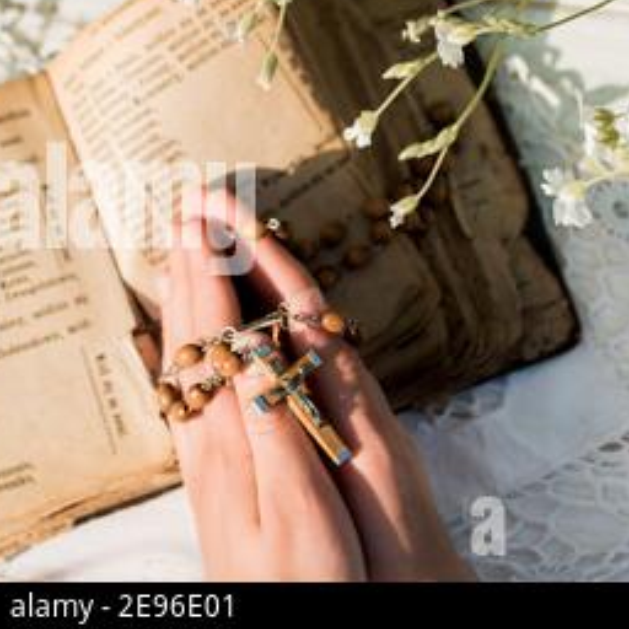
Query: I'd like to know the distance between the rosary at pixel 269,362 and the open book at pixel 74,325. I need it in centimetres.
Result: ~7.4 centimetres
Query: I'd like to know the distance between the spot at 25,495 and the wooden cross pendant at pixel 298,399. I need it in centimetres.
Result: ~10.1 centimetres
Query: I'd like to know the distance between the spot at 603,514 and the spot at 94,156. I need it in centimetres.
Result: ~20.8 centimetres
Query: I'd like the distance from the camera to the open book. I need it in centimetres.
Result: ~67.3 centimetres
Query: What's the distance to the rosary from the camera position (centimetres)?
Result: ~63.4 centimetres
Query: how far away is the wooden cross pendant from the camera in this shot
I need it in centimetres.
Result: ~63.2 centimetres
